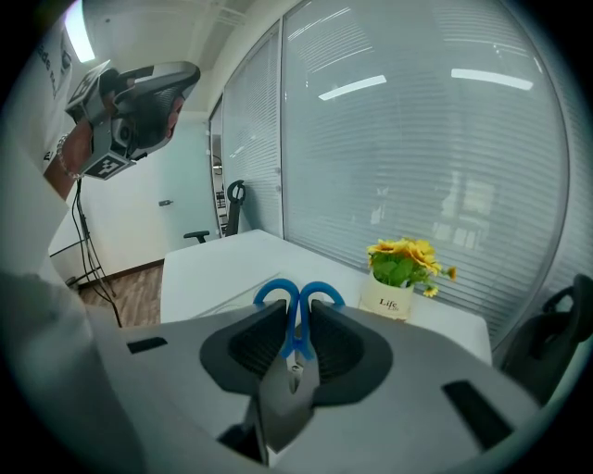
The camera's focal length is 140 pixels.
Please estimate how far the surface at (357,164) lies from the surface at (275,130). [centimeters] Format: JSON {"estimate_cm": 49}
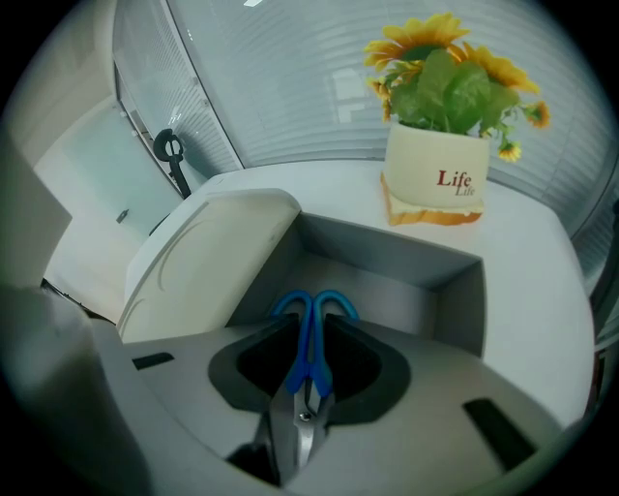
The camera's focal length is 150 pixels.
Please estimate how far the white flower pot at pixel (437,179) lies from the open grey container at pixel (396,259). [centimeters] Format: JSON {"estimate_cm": 9}
